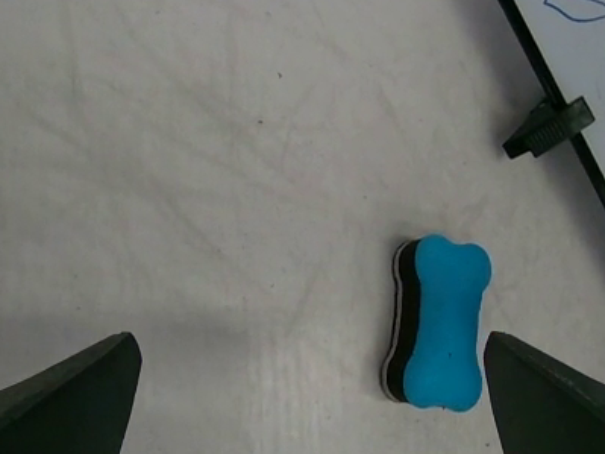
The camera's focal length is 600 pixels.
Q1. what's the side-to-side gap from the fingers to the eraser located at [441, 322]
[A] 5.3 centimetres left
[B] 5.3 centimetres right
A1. B

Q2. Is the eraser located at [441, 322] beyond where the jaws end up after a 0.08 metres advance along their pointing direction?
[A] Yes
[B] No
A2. B

